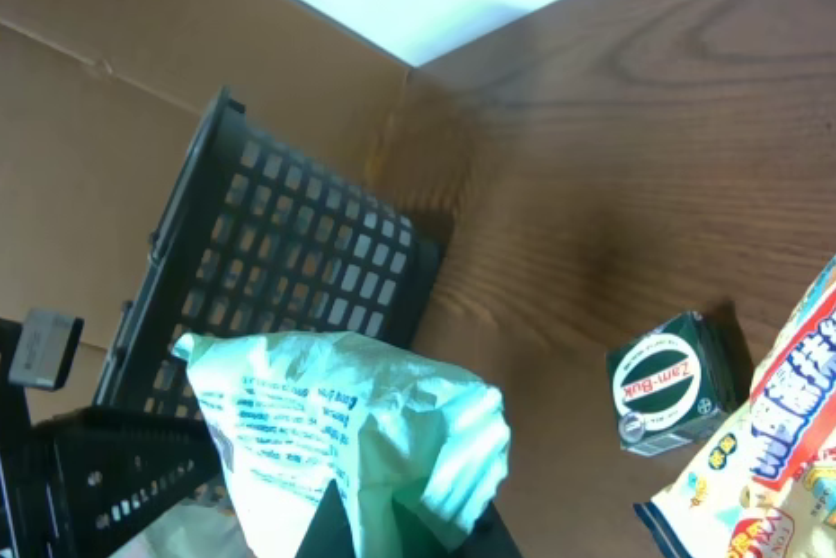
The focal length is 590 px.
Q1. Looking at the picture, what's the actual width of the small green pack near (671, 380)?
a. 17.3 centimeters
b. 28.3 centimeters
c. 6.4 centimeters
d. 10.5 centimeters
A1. c

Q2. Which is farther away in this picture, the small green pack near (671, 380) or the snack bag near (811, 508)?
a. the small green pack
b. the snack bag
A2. a

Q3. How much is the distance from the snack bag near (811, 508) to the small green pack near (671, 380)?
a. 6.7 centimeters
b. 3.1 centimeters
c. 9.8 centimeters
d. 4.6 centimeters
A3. c

